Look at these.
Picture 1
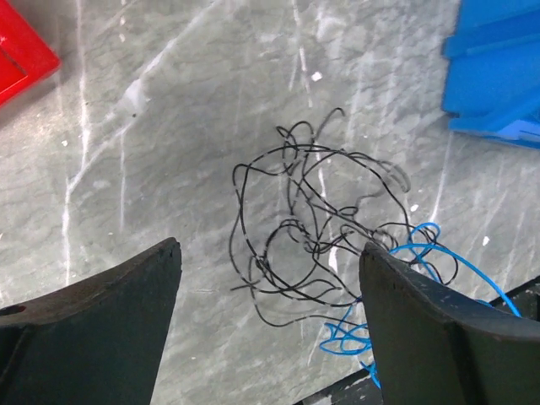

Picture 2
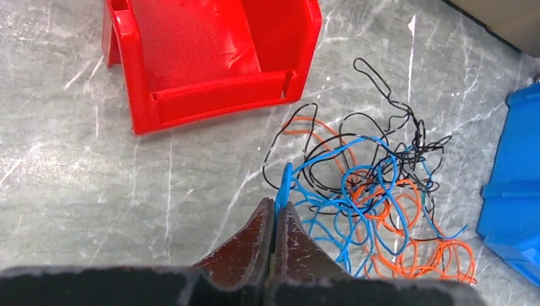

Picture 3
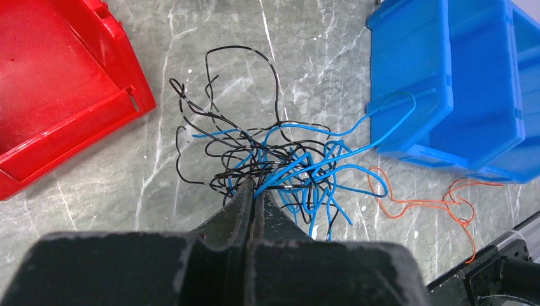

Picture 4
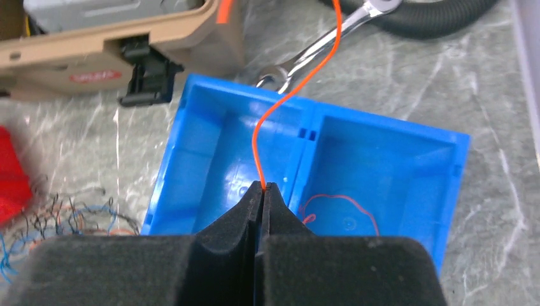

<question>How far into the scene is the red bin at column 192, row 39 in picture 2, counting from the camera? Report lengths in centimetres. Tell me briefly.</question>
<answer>It's about 27.0 centimeters away.</answer>
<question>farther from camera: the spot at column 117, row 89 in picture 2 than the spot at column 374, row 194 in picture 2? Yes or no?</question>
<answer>no</answer>
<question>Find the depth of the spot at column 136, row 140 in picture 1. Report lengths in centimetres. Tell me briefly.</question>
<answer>About 22.1 centimeters from the camera.</answer>
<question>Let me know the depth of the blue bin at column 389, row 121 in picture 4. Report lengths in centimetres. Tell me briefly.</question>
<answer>It's roughly 27.5 centimeters from the lens.</answer>
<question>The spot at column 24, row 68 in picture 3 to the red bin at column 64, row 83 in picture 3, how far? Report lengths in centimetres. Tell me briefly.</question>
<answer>My estimate is 2.7 centimeters.</answer>
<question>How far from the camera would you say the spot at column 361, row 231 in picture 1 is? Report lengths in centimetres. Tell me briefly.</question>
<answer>About 29.5 centimeters from the camera.</answer>
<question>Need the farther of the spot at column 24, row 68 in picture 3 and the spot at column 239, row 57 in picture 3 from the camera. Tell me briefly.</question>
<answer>The spot at column 239, row 57 in picture 3 is the farther one.</answer>
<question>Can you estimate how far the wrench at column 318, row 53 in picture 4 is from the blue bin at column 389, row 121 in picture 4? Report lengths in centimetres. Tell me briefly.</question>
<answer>The distance is about 17.9 centimeters.</answer>
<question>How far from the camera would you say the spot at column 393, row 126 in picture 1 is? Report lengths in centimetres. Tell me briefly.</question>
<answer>Its depth is about 28.7 centimeters.</answer>
